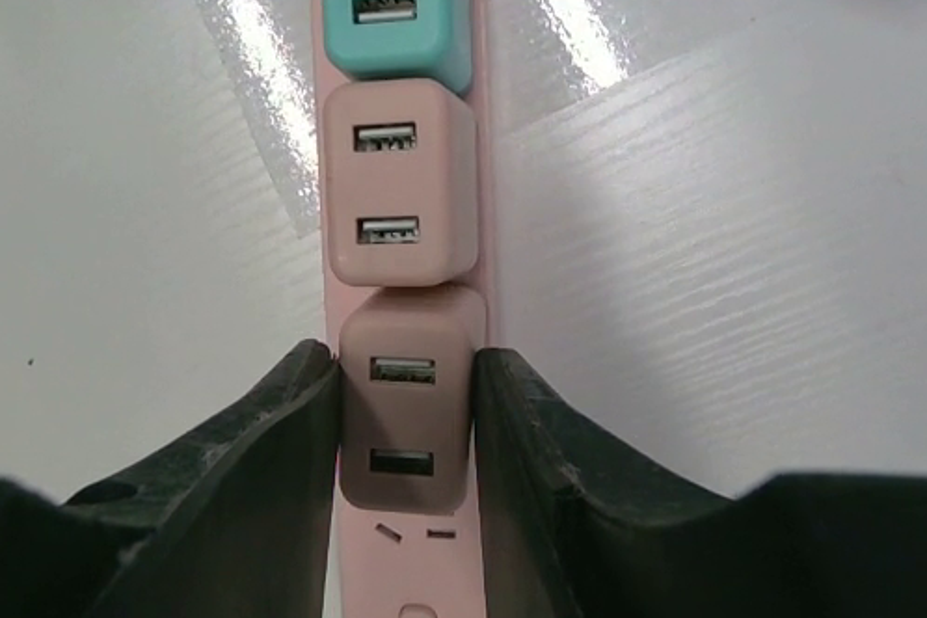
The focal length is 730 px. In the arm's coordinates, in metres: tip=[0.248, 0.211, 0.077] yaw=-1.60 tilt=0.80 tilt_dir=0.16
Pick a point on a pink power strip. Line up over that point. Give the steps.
Pink power strip: at (410, 566)
Spot straight below the gripper: (407, 359)
Error right in the picture ~ -0.007 m
Error up in the picture ~ -0.065 m
Picture right, in the arm's axes = (cos(yaw), sin(yaw)) = (cos(-1.60), sin(-1.60)) = (-0.029, -1.000)
Picture up, in the arm's axes = (-sin(yaw), cos(yaw)) = (1.000, -0.029)
Move = error right * picture right + error up * picture up = -0.007 * (-0.029, -1.000) + (-0.065) * (1.000, -0.029) = (-0.065, 0.009) m
Target = tip + move = (0.248, 0.211) + (-0.065, 0.009) = (0.183, 0.220) m
Distance to move = sqrt((-0.065)**2 + 0.009**2) = 0.066 m
Lined up to begin with (within 0.02 m)? 0.066 >= 0.02, so no
